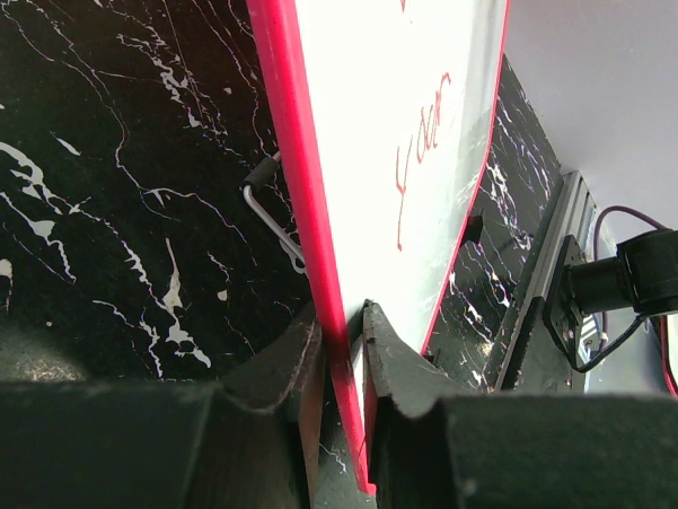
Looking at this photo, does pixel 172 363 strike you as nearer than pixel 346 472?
Yes

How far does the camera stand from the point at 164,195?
218 millimetres

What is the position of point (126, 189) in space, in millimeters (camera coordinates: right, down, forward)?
(-99, -31, 206)

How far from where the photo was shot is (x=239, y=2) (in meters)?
0.294

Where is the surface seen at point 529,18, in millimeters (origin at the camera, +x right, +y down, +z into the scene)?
(292, -362, 665)

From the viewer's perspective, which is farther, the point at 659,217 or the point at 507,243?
the point at 659,217

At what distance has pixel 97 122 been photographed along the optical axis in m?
0.205

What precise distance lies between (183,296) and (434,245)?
0.137 m

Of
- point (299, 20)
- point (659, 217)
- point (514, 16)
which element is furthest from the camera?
point (659, 217)

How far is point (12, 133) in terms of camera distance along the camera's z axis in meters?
0.180

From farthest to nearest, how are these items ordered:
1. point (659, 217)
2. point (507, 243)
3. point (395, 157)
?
point (659, 217), point (507, 243), point (395, 157)

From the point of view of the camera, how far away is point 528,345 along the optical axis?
43.7cm

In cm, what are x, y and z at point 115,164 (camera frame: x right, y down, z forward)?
(-10.4, -4.2, 20.6)

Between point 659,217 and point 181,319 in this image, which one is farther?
point 659,217

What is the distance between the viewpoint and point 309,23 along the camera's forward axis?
7.7cm

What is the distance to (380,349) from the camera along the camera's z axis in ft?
0.332

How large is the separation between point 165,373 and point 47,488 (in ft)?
0.585

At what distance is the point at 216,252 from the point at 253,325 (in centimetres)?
4.3

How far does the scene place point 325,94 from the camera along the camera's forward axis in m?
0.089

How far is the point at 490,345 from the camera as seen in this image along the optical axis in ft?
1.294

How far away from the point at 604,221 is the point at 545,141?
223 mm

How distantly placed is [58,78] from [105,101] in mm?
20

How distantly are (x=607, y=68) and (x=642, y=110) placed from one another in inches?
3.31
